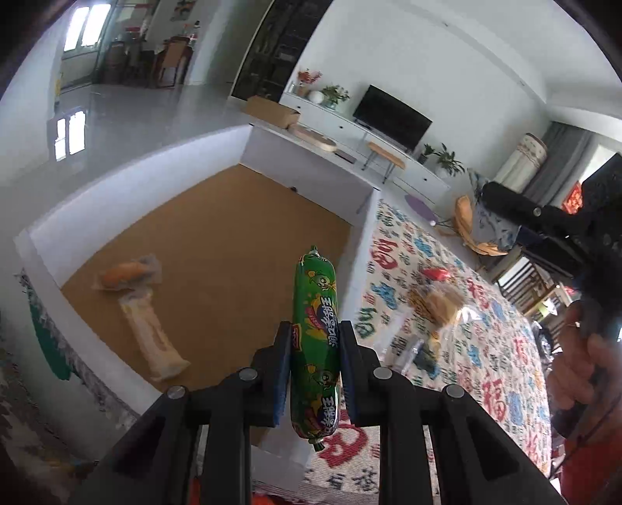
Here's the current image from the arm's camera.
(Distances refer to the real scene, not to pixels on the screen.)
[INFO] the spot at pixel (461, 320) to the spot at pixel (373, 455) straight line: 30 cm.
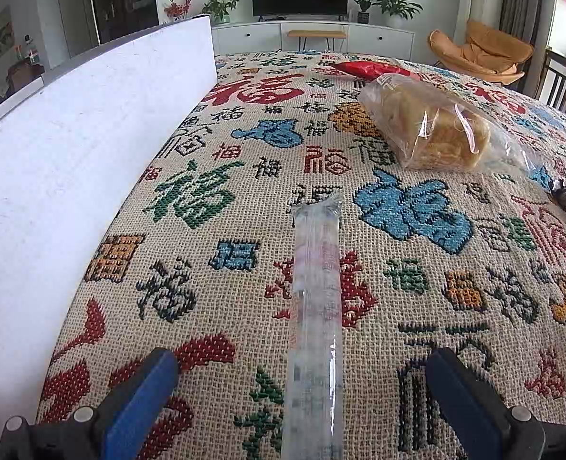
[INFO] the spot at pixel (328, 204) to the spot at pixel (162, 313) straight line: 11 cm.
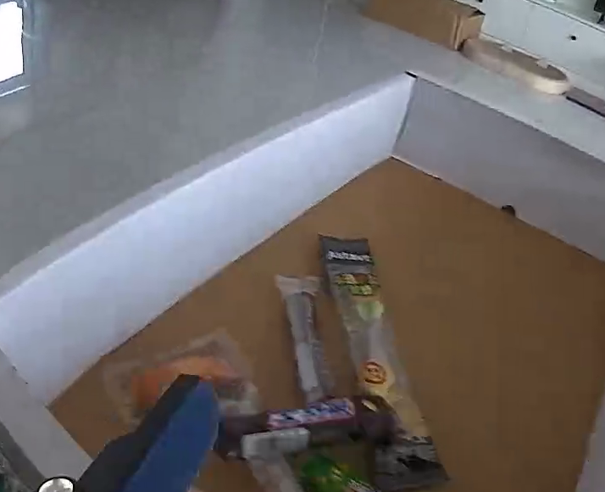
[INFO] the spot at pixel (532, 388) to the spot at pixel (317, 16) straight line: 282 cm.
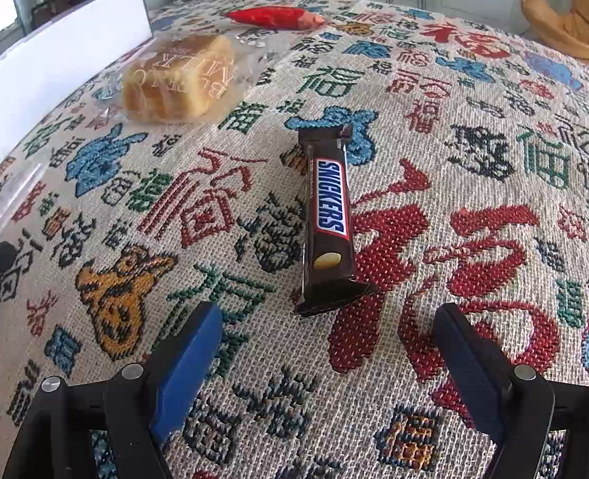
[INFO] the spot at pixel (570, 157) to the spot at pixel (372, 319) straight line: 18 cm.
